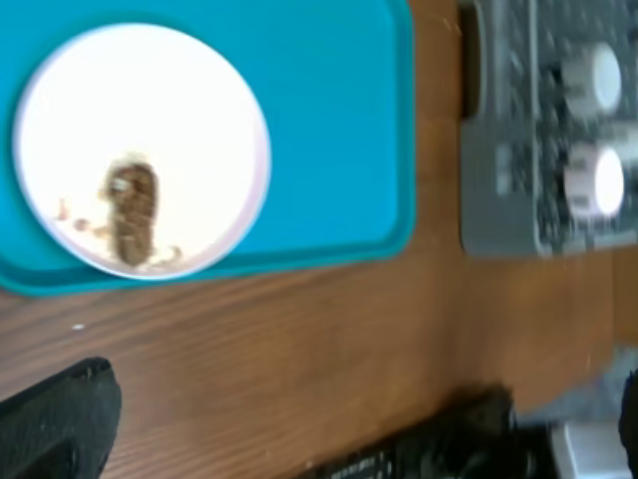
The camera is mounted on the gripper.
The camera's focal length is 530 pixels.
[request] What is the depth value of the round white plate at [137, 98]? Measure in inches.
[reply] 15.2
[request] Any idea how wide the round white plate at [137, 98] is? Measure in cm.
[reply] 18.3
